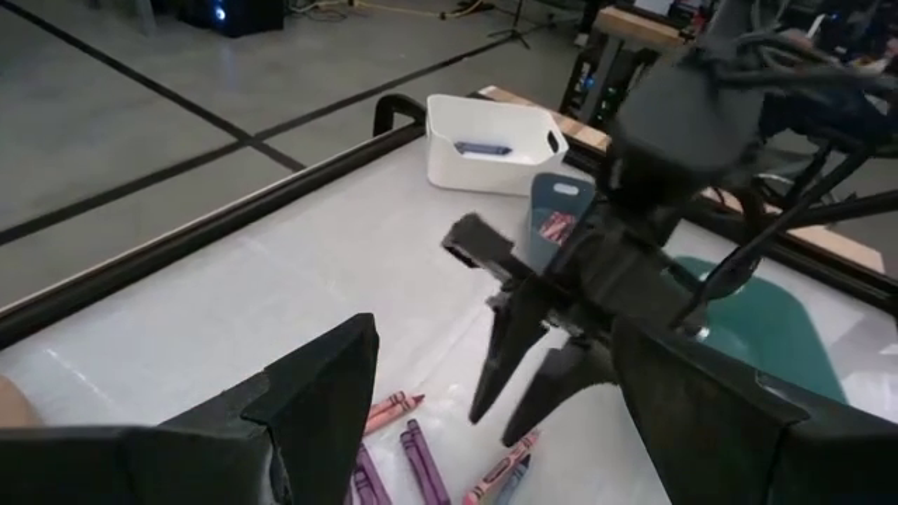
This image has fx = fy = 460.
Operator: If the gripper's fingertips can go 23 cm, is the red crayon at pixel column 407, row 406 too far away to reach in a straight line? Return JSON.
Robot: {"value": true}
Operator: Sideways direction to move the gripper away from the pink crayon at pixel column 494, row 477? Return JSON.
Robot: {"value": "left"}
